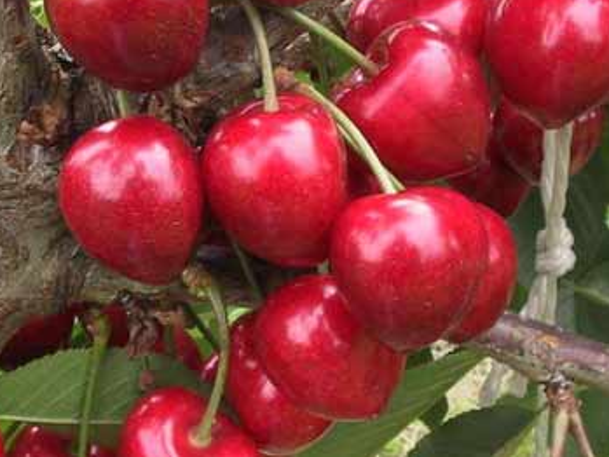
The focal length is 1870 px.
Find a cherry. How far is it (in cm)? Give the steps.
Position in the image: (276, 178)
Endpoints: (259, 102), (294, 266)
Size in the image = √((294 − 259)² + (266 − 102)²) = 168 px
Physical size ≈ 2.5 cm
Distance from the camera = focal length × physical size / size in the image = 1870 × 2.5 / 168 = 27.8 cm
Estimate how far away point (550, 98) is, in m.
0.32
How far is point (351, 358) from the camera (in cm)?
29.3
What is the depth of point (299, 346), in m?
0.29
